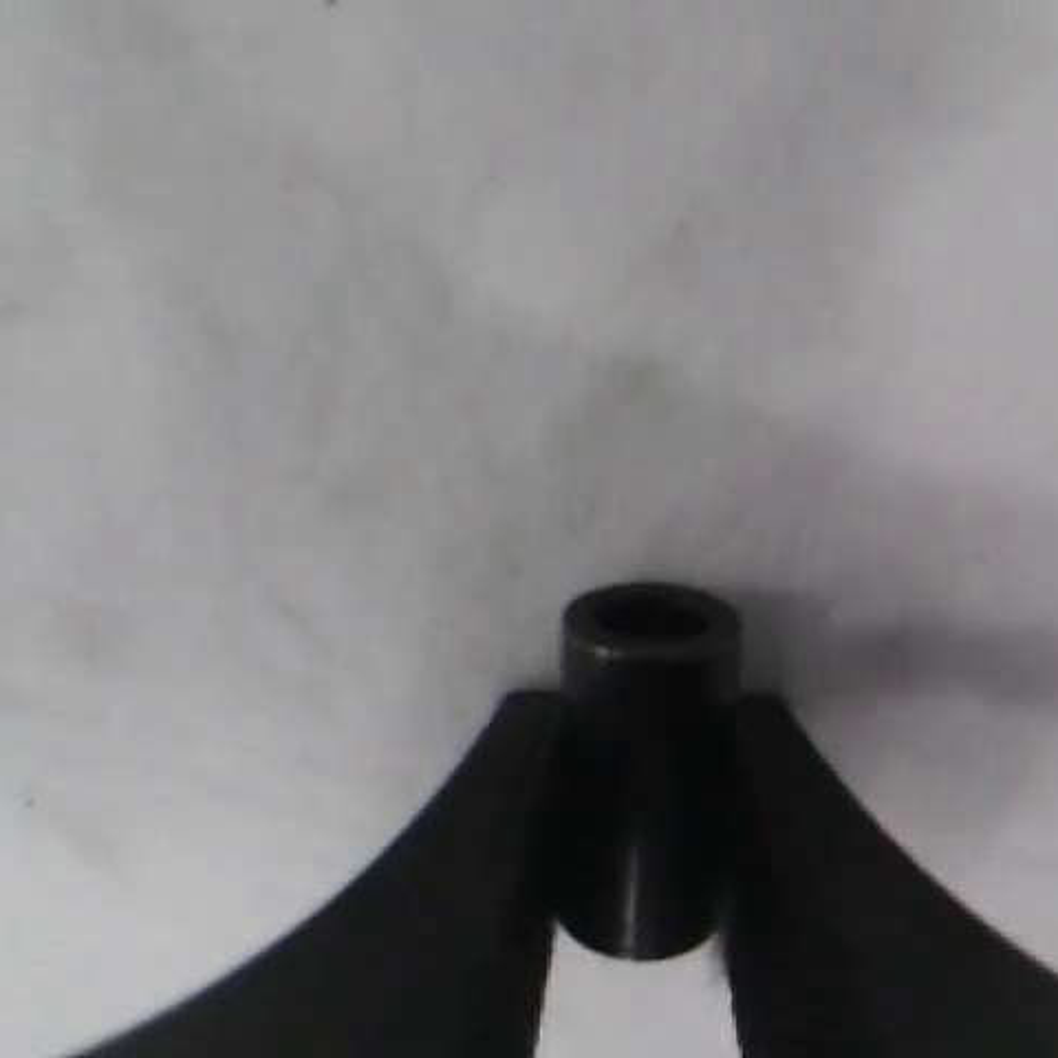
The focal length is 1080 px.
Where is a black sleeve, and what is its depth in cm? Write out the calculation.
Position in the image: (646, 849)
Edges: (636, 960), (654, 586)
Span in pixels = sqrt((654 - 636)**2 + (960 - 586)**2) = 374 px
True span ~ 3.6 cm
Distance = focal length * true span / span in pixels = 1080 * 3.6 / 374 = 10.4 cm
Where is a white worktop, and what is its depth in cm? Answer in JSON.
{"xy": [254, 329], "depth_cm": 10.4}
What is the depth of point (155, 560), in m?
0.112
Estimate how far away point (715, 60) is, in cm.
9.5
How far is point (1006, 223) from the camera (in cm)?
9.8
